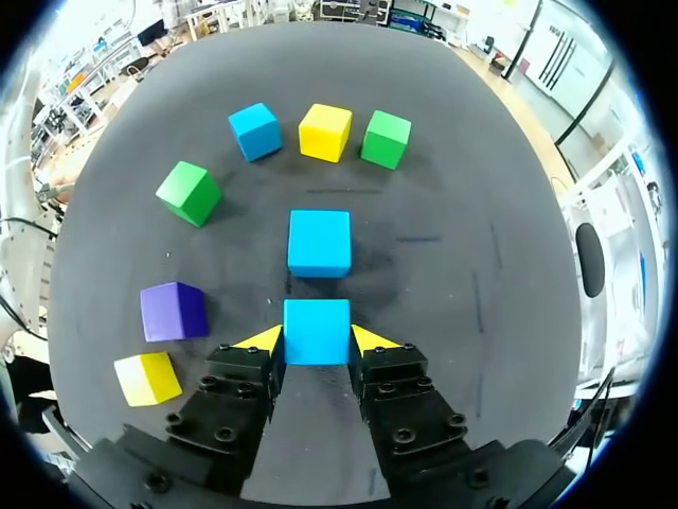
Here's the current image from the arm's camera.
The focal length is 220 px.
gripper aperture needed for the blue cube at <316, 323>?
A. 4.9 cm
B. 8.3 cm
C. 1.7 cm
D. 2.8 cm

D.

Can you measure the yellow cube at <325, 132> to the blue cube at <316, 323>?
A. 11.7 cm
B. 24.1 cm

A.

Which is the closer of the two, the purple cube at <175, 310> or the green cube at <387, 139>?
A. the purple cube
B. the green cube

A.

